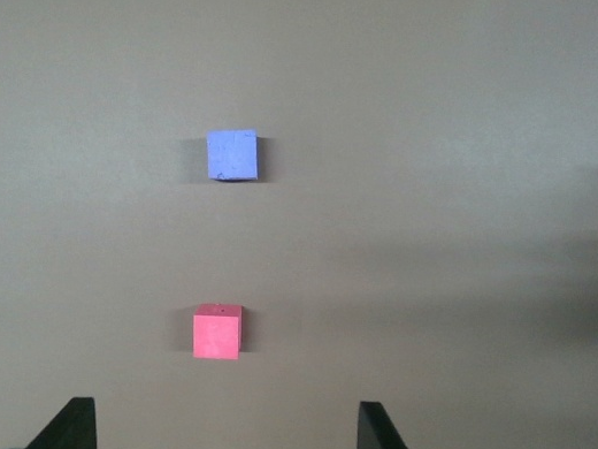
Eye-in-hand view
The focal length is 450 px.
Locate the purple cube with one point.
x=231, y=155
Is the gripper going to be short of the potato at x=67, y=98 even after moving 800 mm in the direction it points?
I can't spot any potato.
